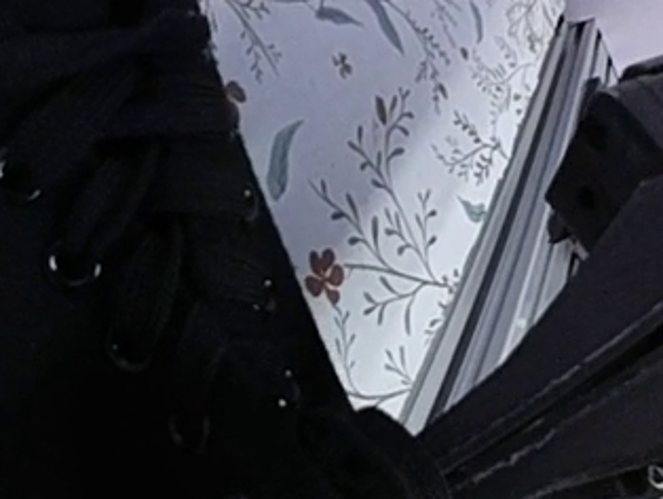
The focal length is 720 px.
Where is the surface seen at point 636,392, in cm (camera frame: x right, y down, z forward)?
(4.9, 2.3, 10.8)

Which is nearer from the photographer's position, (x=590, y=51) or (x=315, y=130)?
(x=315, y=130)

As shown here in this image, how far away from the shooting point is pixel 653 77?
0.132 m

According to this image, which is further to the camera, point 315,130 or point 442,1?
point 442,1

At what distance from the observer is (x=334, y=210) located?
23.4 cm

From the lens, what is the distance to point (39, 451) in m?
0.102

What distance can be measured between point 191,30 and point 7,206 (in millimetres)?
45

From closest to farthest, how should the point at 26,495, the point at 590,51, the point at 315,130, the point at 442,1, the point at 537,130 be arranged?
the point at 26,495
the point at 315,130
the point at 442,1
the point at 537,130
the point at 590,51

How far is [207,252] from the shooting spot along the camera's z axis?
0.112 m

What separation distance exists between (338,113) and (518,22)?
240mm

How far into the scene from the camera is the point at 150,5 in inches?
4.75

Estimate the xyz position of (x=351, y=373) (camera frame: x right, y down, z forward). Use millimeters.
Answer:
(6, 39, 224)

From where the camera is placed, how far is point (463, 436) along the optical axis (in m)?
0.111

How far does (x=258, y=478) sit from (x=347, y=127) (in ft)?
0.539

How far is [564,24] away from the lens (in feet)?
1.785

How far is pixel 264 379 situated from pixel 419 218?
0.177m

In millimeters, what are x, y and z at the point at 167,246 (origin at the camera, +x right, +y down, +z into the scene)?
(-25, 0, 108)

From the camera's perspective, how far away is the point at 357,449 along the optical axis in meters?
0.104

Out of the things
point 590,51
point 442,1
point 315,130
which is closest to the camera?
point 315,130

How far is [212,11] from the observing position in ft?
0.661

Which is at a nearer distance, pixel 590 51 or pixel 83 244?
pixel 83 244

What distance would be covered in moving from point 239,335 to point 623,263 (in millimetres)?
64
